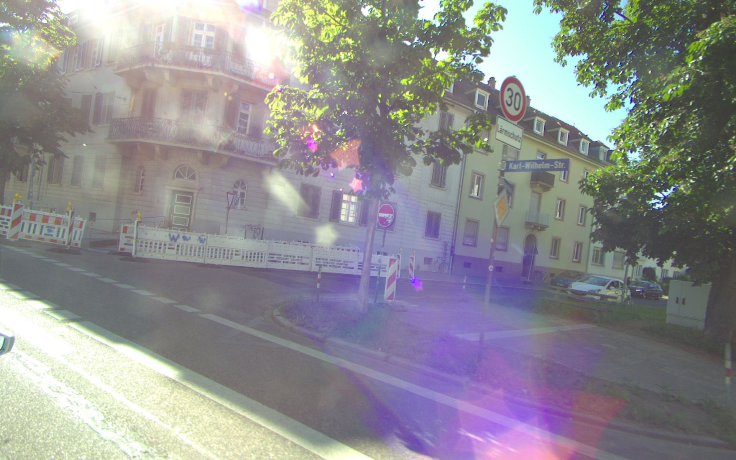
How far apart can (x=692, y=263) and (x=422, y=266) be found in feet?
54.3

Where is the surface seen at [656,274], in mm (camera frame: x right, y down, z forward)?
(37552, 4287, 49530)

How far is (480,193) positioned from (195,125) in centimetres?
1918

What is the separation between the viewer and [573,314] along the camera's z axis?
1137cm

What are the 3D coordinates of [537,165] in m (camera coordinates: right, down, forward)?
(2.20, -0.94, 4.95)

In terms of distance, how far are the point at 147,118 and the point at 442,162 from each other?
50.8 ft

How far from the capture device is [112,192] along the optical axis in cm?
1934

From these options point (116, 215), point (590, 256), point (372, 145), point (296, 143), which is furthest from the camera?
point (590, 256)

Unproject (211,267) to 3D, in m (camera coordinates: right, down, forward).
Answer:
(-5.47, 0.90, 13.04)

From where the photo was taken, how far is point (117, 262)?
11116 mm

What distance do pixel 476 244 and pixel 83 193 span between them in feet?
81.2

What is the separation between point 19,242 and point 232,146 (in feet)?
27.7

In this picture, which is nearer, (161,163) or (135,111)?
(161,163)

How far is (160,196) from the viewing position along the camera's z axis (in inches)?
704

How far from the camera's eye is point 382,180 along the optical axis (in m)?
6.29

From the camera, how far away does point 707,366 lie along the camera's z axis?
24.9ft

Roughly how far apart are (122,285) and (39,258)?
12.8 feet

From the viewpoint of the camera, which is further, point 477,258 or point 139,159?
point 477,258

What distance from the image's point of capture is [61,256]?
1062cm

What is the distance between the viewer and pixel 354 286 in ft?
43.3

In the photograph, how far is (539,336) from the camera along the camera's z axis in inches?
316

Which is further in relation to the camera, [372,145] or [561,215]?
[561,215]

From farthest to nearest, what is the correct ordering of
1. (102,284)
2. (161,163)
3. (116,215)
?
(116,215), (161,163), (102,284)
